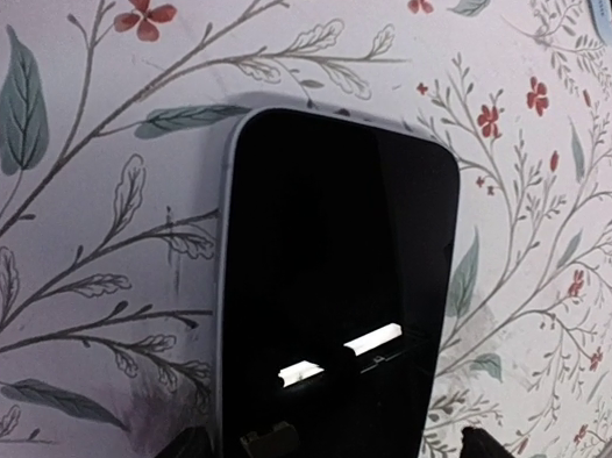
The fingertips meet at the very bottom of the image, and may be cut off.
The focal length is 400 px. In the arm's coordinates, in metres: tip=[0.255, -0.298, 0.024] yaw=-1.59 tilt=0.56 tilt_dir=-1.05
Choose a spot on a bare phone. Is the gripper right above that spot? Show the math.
Bare phone: pixel (336, 290)
Spot straight below the gripper: (314, 427)
Gap right in the picture ≈ 0.007 m
Gap up in the picture ≈ 0.040 m
Picture right, in the arm's axes = (cos(yaw), sin(yaw)) = (cos(-1.59), sin(-1.59)) = (-0.019, -1.000)
Picture up, in the arm's axes = (-sin(yaw), cos(yaw)) = (1.000, -0.019)
Move = gap right × picture right + gap up × picture up = 0.007 × (-0.019, -1.000) + 0.040 × (1.000, -0.019) = (0.040, -0.008) m
New position = tip + move = (0.255, -0.298) + (0.040, -0.008) = (0.295, -0.306) m
Distance to move = √(0.040² + (-0.008)²) = 0.041 m
Lined up (within 0.02 m)? 0.041 ≥ 0.02, so no
